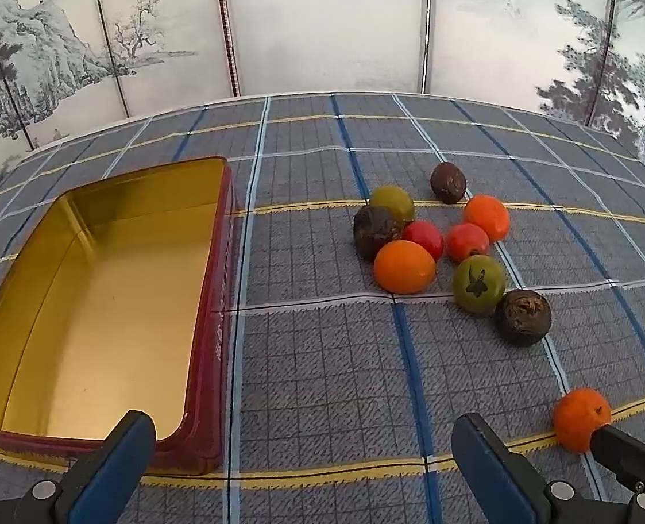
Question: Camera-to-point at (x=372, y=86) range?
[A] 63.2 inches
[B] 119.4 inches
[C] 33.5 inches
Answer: C

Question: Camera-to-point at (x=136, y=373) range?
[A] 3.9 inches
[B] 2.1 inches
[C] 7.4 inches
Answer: C

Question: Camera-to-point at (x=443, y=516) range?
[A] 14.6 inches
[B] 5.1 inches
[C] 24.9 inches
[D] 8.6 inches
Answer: B

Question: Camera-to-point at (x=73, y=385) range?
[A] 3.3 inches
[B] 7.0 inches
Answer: B

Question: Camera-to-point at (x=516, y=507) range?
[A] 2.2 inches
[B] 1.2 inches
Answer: A

